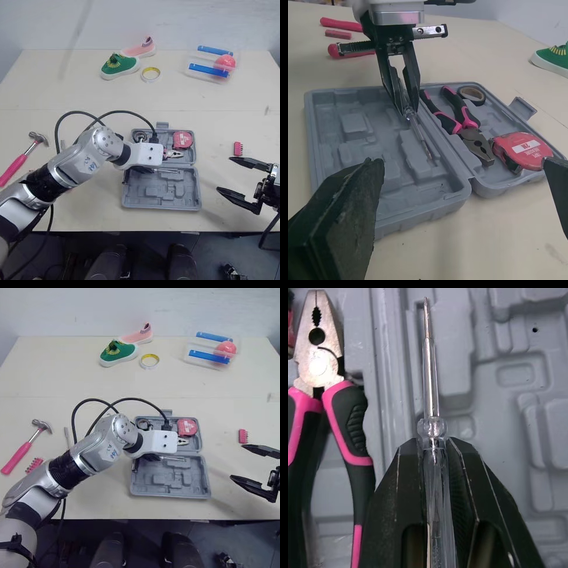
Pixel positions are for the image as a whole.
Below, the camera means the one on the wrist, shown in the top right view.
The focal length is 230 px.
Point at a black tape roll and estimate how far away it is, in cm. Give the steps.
Position in the image: (470, 93)
Edges: (459, 87), (484, 101)
Apparent size = √((484 − 459)² + (101 − 87)²) = 29 px
Real size ≈ 4.3 cm
Depth = focal length × real size / apparent size = 230 × 4.3 / 29 = 34.1 cm
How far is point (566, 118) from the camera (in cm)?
35.7
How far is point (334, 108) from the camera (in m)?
0.256
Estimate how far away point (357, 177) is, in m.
0.073
